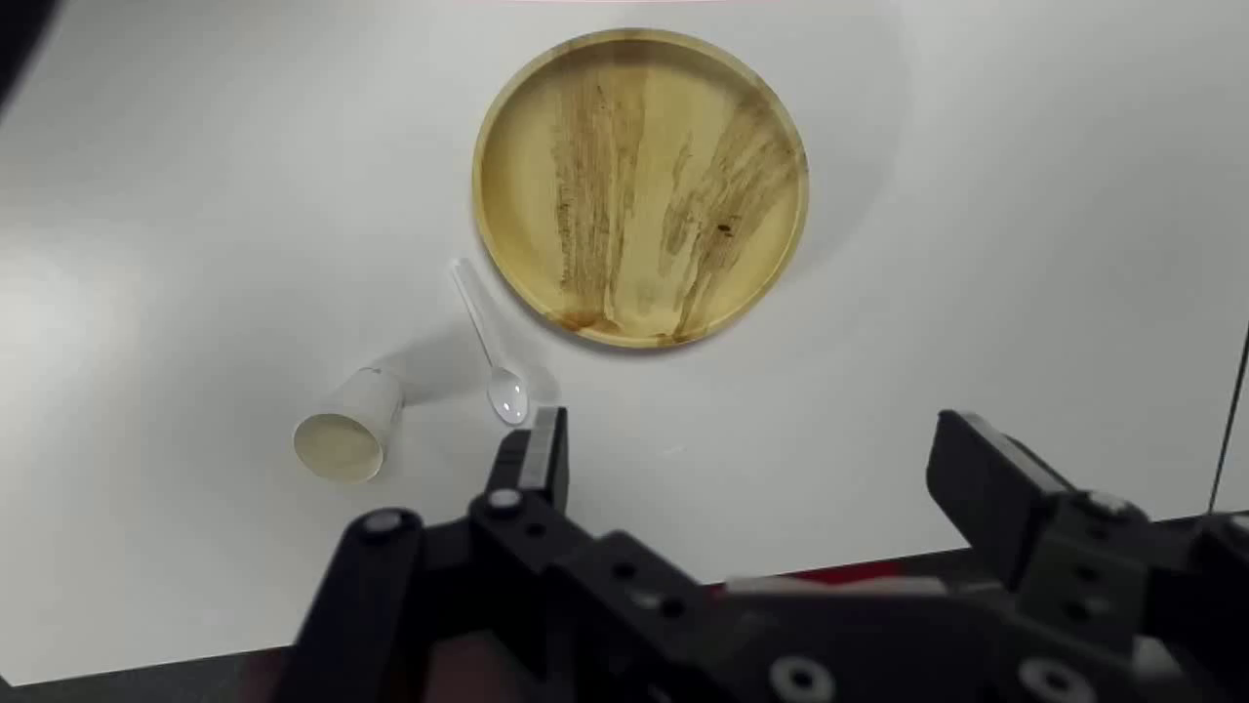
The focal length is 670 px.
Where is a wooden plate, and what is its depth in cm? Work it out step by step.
Location: (641, 187)
Endpoints: (472, 188), (807, 188)
Apparent size = 807 - 472 = 335 px
True size ≈ 25.7 cm
Distance = focal length * true size / apparent size = 670 * 25.7 / 335 = 51.4 cm
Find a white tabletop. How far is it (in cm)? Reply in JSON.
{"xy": [1026, 225], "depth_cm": 56.7}
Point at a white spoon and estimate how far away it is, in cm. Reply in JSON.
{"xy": [493, 347], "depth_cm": 63.9}
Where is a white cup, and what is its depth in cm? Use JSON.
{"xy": [350, 414], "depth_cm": 56.3}
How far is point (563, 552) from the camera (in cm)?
10.0
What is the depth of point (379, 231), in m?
0.59
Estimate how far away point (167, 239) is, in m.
0.60
